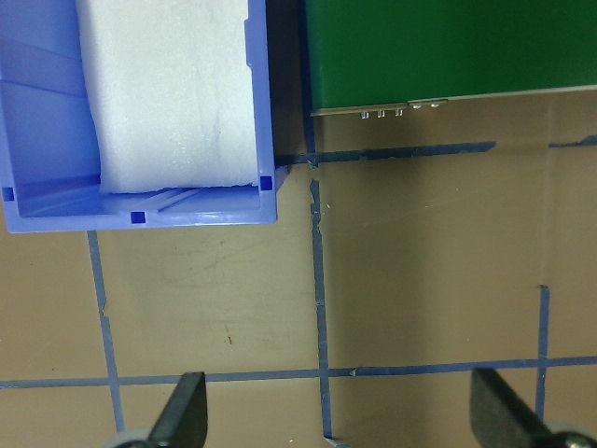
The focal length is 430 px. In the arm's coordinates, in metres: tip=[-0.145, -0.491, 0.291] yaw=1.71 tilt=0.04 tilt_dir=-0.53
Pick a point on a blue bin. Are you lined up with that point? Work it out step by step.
Blue bin: at (48, 140)
Going straight down, the gripper lands at: (321, 239)
Offset right in the image ~ -0.223 m
Offset up in the image ~ 0.104 m
Image right, in the arm's axes = (cos(yaw), sin(yaw)) = (cos(1.71), sin(1.71)) = (-0.139, 0.990)
Image up, in the arm's axes = (-sin(yaw), cos(yaw)) = (-0.990, -0.139)
Move = offset right * image right + offset up * image up = -0.223 * (-0.139, 0.990) + 0.104 * (-0.990, -0.139) = (-0.072, -0.235) m
Goal = tip + move = (-0.145, -0.491) + (-0.072, -0.235) = (-0.217, -0.726) m
Distance to move = sqrt((-0.072)**2 + (-0.235)**2) = 0.246 m
Lined up (within 0.02 m)? 0.246 >= 0.02, so no
